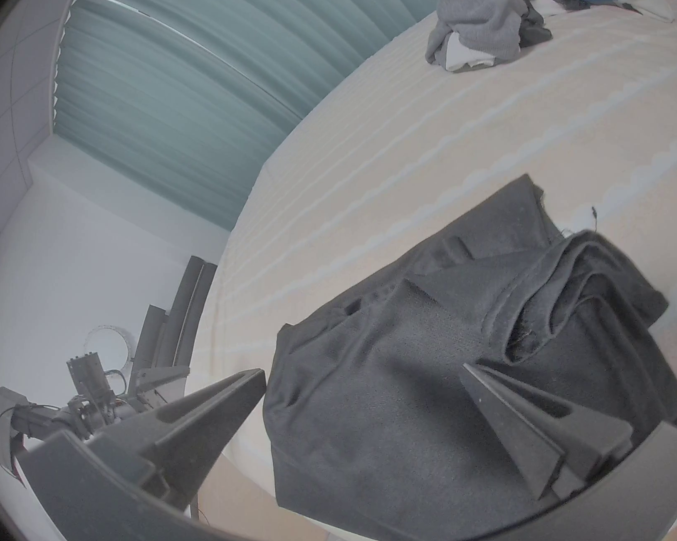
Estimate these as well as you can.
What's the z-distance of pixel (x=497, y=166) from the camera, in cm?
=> Roughly 14.1cm
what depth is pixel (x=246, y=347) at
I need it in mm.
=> Roughly 361mm
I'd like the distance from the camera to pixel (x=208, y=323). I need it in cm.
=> Roughly 66.8cm
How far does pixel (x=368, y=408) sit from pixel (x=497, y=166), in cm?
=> Roughly 21.1cm
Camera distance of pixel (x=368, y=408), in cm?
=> Roughly 12.5cm
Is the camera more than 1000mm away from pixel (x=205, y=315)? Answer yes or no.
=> No
